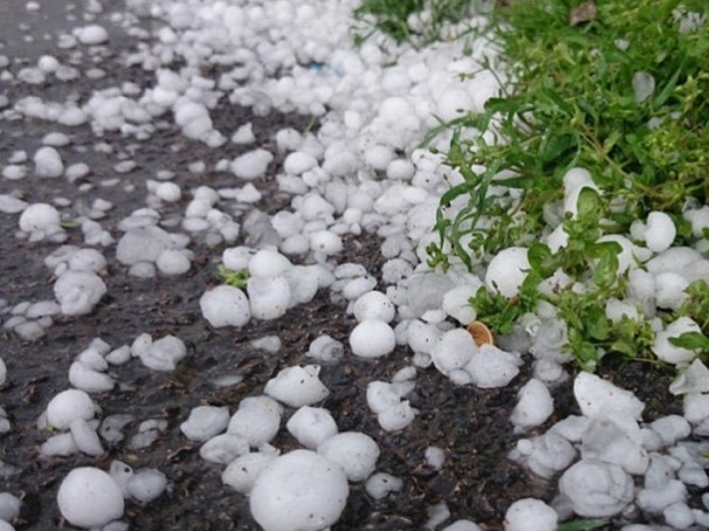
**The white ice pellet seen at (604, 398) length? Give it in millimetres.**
roughly 22 mm

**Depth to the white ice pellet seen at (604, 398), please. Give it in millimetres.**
roughly 452 mm

